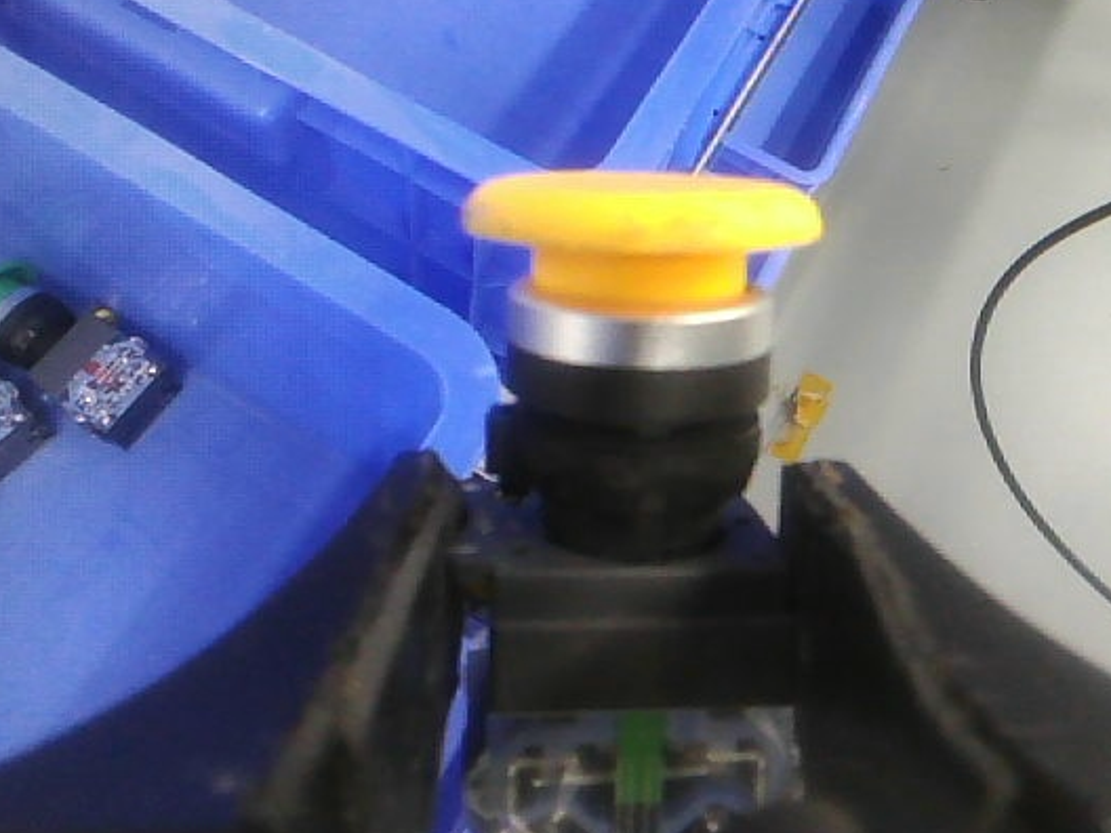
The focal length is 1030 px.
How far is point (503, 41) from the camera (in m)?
0.533
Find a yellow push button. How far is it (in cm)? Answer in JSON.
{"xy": [623, 240], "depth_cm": 9.2}
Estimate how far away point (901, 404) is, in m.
1.361
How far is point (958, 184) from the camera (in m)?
1.543
